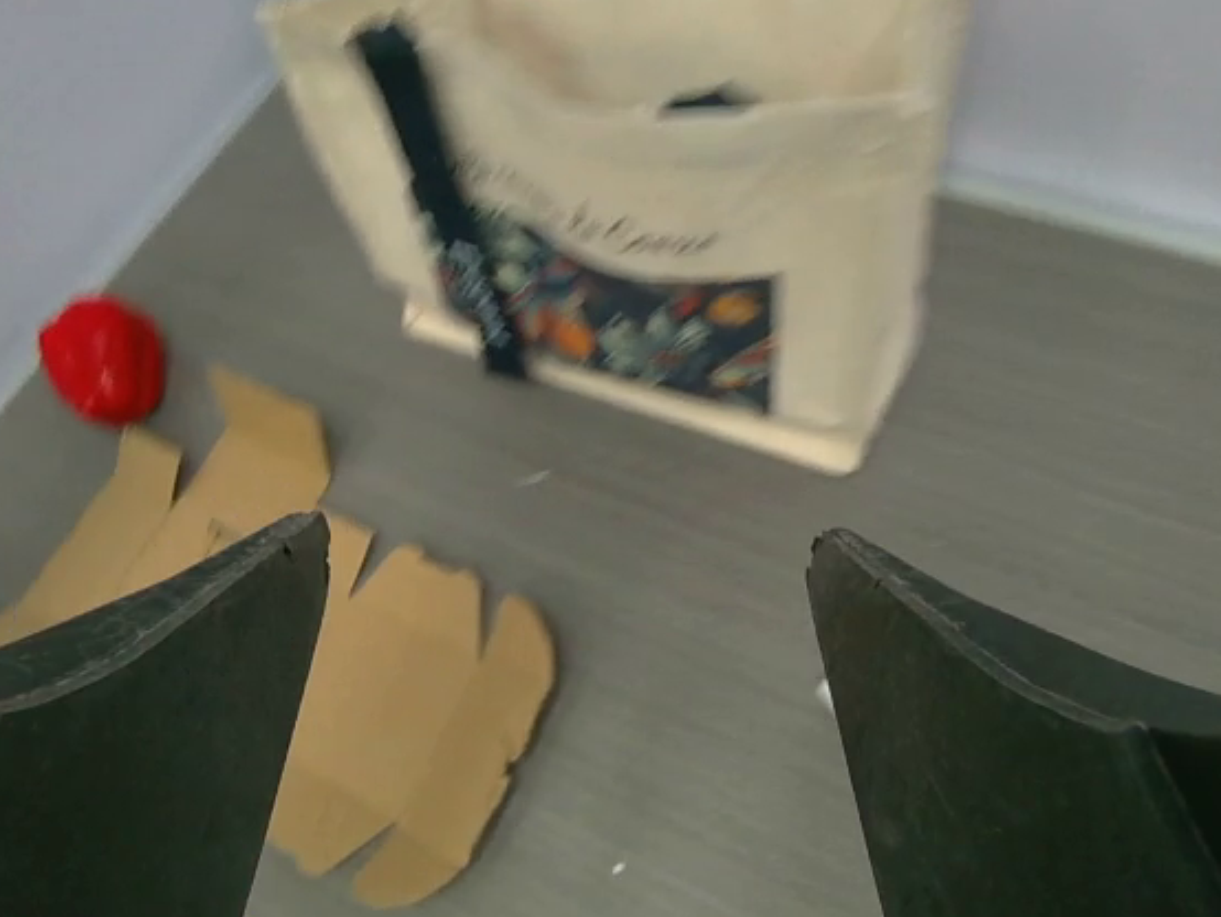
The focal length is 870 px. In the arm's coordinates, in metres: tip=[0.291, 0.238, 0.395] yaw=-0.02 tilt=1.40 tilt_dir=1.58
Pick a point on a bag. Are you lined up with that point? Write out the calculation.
Bag: at (693, 102)
Where the gripper would land if lowered vertically: (695, 811)
Gap right in the image ≈ 0.030 m
Gap up in the image ≈ 0.244 m
Image right, in the arm's axes = (cos(yaw), sin(yaw)) = (cos(-0.02), sin(-0.02)) = (1.000, -0.020)
Image up, in the arm's axes = (-sin(yaw), cos(yaw)) = (0.020, 1.000)
Move = gap right × image right + gap up × image up = 0.030 × (1.000, -0.020) + 0.244 × (0.020, 1.000) = (0.035, 0.243) m
Goal = tip + move = (0.291, 0.238) + (0.035, 0.243) = (0.326, 0.481) m
Distance to move = √(0.035² + 0.243²) = 0.246 m
Lined up (within 0.02 m)? 0.246 ≥ 0.02, so no
